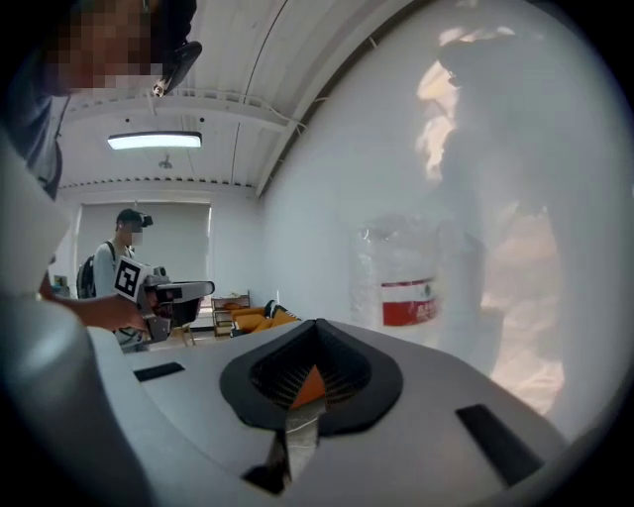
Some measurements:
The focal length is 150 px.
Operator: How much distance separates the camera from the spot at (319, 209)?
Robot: Roughly 115.6 centimeters.
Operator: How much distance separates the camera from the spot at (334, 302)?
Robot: Roughly 99.0 centimeters.
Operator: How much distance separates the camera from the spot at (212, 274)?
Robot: Roughly 244.3 centimeters.
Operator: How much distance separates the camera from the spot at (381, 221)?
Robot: Roughly 35.8 centimeters.
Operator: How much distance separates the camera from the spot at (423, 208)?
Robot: Roughly 50.2 centimeters.
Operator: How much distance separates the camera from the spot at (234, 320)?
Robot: Roughly 181.8 centimeters.
